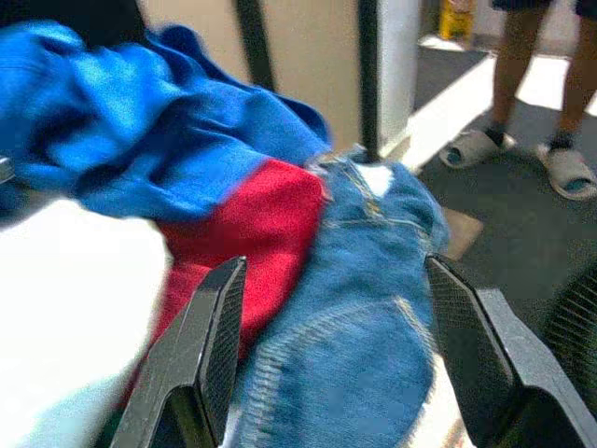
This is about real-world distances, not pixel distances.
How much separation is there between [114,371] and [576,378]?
0.381m

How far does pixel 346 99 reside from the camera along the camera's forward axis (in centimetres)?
96.9

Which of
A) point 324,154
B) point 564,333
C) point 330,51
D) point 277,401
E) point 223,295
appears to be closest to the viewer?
point 223,295

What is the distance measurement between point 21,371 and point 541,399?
0.528 ft

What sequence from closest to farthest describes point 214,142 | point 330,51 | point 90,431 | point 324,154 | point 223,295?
point 223,295, point 90,431, point 214,142, point 324,154, point 330,51

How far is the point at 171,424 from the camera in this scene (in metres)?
0.063

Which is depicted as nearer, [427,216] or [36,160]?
[36,160]

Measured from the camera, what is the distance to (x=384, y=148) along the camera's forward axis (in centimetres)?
113.6

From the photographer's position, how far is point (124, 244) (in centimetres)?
15.3

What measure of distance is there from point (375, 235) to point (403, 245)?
21 millimetres

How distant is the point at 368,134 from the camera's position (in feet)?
3.491

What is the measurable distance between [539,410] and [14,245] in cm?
18.7

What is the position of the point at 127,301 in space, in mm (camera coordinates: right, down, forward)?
(-66, 31, 143)

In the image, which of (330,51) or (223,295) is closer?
(223,295)

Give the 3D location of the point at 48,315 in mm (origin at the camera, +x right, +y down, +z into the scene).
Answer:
(-95, 37, 141)

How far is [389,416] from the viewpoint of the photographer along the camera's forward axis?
0.159m

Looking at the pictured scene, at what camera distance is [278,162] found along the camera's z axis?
20.2 cm

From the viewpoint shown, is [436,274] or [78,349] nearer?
[436,274]

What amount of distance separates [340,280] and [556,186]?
1075 mm

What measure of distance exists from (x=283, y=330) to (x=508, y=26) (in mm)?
1098

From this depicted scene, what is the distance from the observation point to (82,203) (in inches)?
6.40

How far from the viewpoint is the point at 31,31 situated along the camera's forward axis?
184 mm

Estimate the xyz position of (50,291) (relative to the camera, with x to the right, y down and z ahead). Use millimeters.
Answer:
(-97, 28, 145)
